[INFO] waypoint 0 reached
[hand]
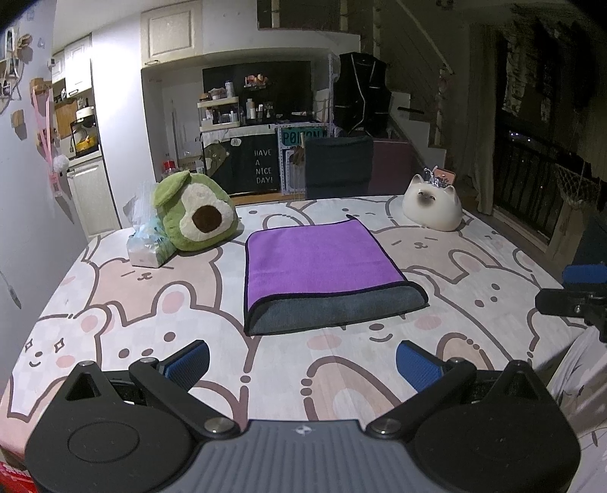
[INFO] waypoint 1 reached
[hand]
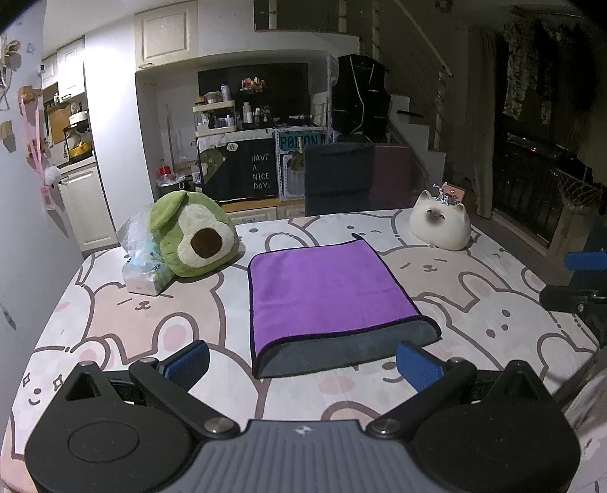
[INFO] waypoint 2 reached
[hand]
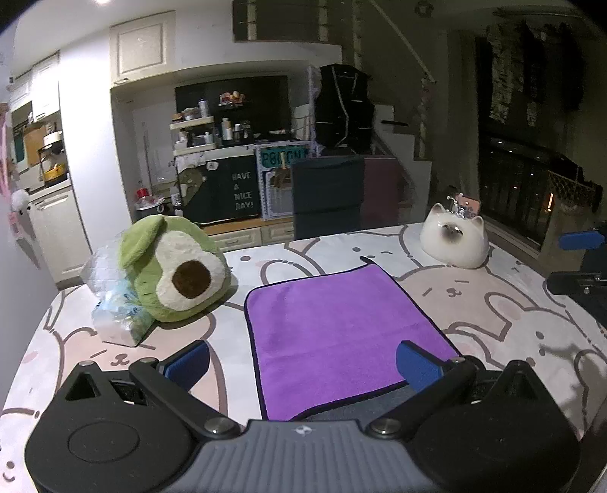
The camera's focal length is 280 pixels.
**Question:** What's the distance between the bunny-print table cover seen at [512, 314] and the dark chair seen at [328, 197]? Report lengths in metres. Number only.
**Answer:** 1.031

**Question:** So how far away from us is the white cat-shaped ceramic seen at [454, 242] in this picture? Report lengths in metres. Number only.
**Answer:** 0.563

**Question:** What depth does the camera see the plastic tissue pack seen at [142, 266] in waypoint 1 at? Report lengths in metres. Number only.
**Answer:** 0.500

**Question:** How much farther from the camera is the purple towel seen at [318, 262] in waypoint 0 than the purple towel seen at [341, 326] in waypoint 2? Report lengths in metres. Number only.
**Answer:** 0.116

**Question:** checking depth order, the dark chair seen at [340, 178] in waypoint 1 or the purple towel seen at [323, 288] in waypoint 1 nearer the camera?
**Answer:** purple towel

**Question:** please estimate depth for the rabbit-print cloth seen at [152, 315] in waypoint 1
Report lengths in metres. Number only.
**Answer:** 0.482

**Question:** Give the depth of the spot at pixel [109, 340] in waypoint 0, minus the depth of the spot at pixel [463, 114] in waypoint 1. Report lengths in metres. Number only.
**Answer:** -1.975

